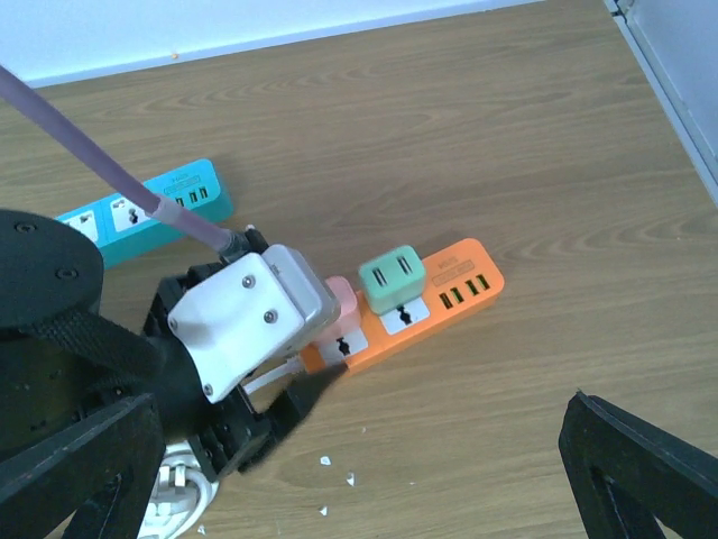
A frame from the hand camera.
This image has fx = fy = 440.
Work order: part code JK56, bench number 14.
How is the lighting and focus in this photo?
Evenly lit, slightly soft focus.
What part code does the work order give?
The work order gives the part code JK56.
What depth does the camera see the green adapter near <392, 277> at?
28.3 cm
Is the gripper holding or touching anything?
Its black fingers are beside the pink adapter on the orange power strip, but the view is partly blocked, so it isn't clear whether they are touching it.
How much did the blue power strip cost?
I can't tell what the blue power strip cost from a photo.
